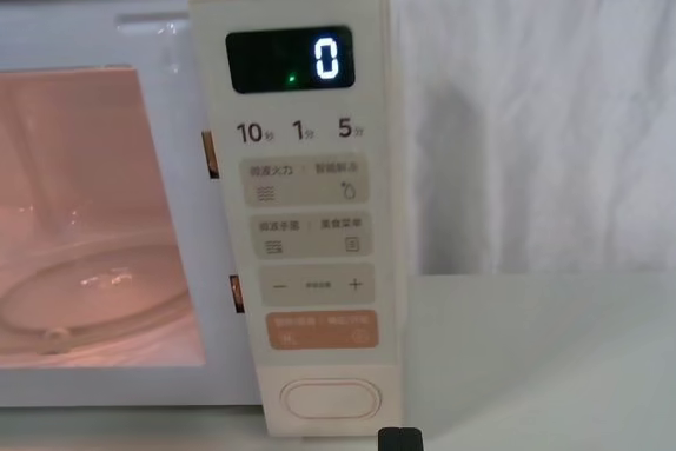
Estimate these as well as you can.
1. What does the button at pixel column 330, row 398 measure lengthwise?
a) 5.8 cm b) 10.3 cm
a)
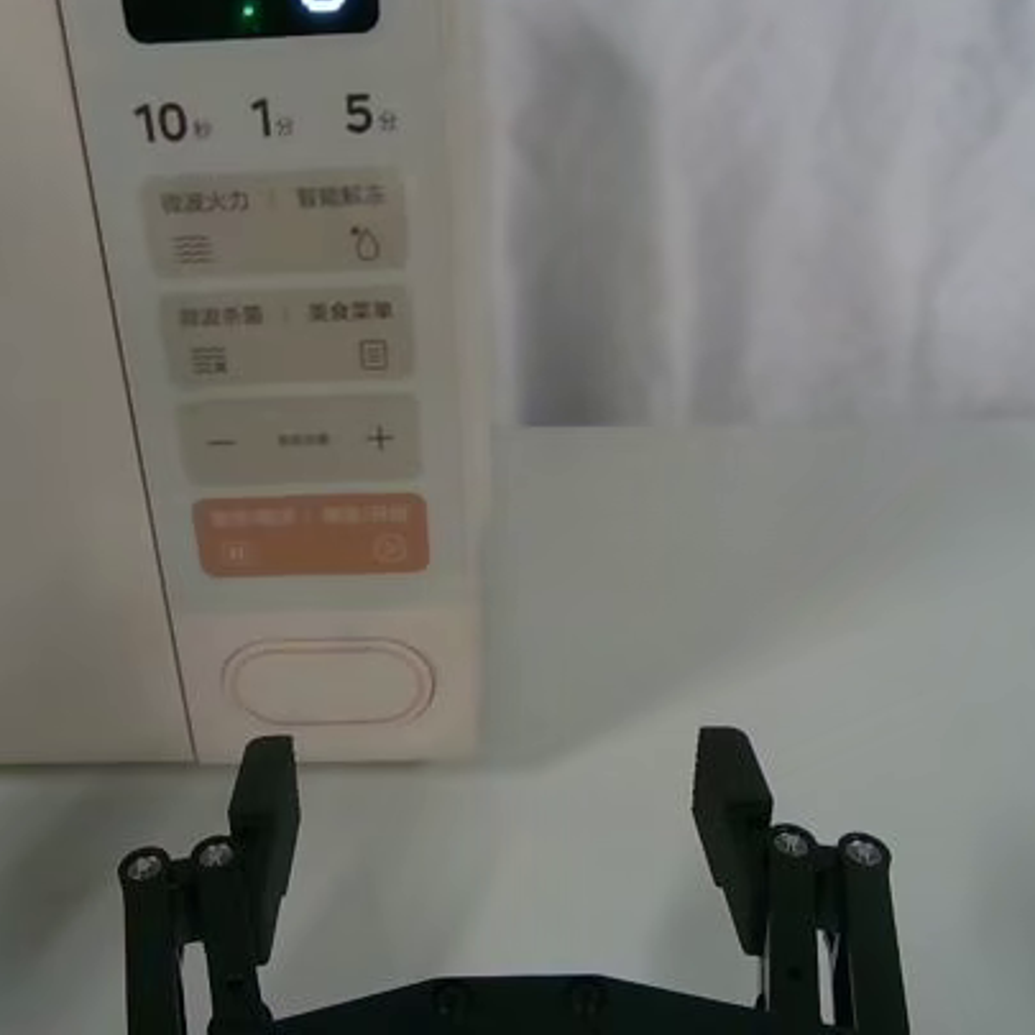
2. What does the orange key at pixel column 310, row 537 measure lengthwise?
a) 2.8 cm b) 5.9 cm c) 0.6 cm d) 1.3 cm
b)
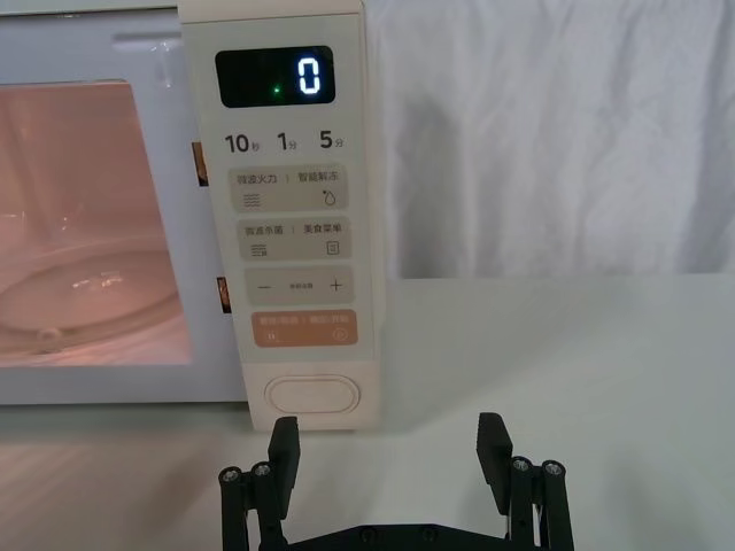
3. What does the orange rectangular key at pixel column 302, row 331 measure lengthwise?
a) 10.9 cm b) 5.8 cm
b)
